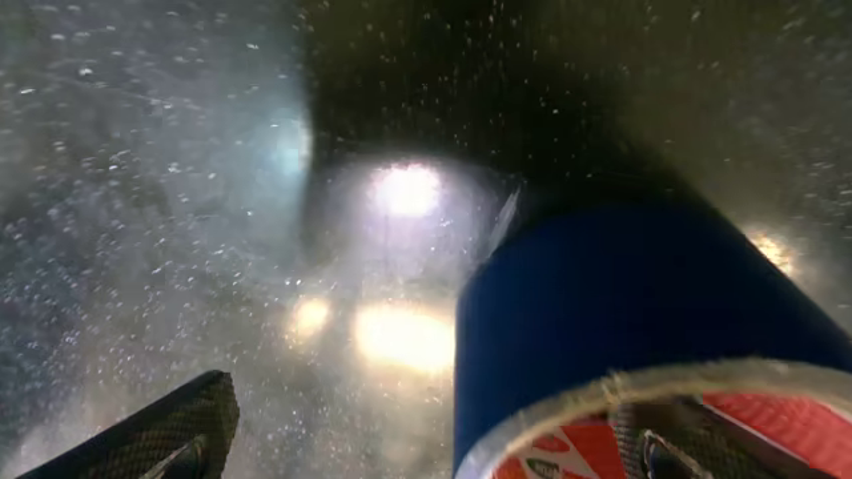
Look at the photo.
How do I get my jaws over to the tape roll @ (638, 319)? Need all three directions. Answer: 1.4 inches right, 1.2 inches up, 0.7 inches back
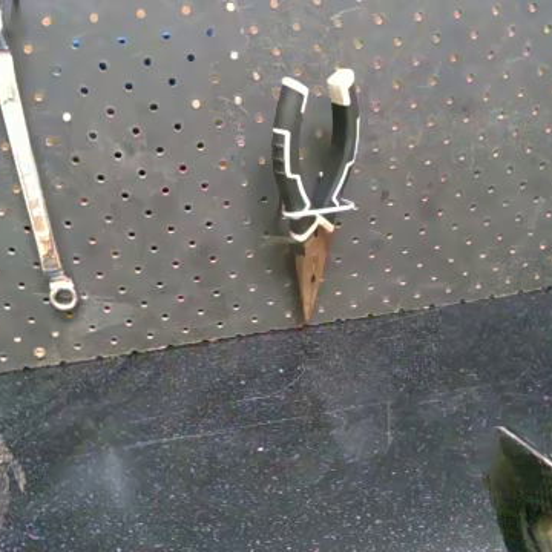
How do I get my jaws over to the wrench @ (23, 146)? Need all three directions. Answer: 5.4 inches left, 0.5 inches up, 8.4 inches forward
